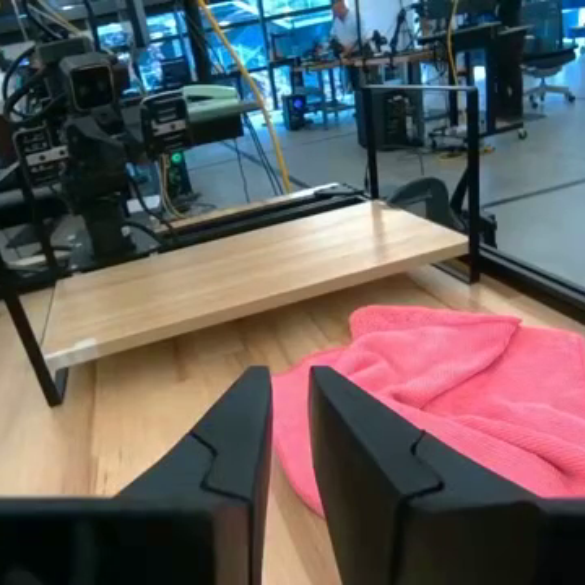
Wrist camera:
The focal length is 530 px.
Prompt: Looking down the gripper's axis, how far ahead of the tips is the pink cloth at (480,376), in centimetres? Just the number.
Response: 22.5

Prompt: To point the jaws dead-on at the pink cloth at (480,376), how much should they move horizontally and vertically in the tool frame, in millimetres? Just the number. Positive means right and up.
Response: 150, -122

